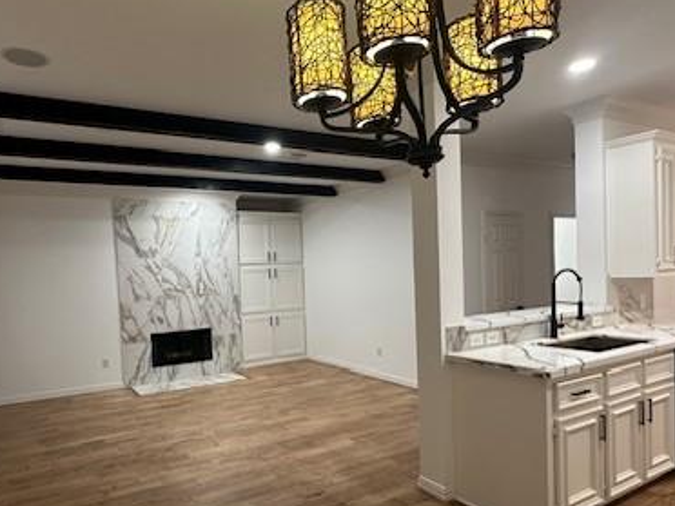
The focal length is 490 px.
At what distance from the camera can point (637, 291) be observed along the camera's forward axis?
14.2ft

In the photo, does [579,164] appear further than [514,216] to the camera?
No

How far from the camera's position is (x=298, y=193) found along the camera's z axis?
266 inches

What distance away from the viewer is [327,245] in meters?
7.39

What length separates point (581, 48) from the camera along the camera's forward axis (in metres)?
3.12

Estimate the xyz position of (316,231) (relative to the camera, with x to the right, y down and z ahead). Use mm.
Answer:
(-377, -302, 7616)

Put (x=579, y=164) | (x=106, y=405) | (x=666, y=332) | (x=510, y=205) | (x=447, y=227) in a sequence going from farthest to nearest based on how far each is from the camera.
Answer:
(x=510, y=205), (x=106, y=405), (x=579, y=164), (x=666, y=332), (x=447, y=227)

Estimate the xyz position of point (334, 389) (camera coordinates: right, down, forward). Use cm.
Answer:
(-7, 168, 589)

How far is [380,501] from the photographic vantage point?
3.01 metres

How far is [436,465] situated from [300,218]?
532cm

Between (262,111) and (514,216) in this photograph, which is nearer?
(262,111)

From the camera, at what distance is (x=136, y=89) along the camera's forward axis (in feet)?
10.3

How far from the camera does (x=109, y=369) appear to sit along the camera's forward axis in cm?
599

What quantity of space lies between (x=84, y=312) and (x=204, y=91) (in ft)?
13.0

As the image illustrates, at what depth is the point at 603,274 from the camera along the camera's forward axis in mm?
4157

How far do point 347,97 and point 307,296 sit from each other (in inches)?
248

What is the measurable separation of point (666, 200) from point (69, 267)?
6103mm

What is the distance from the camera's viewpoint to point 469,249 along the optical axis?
617 centimetres

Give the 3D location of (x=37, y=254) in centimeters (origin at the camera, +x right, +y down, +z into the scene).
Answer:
(-371, 3, 561)

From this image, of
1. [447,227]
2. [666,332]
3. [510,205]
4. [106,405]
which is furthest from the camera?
[510,205]

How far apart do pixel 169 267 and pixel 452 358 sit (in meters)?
4.58

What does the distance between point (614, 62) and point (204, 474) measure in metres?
3.88

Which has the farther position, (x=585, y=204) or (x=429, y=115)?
(x=585, y=204)
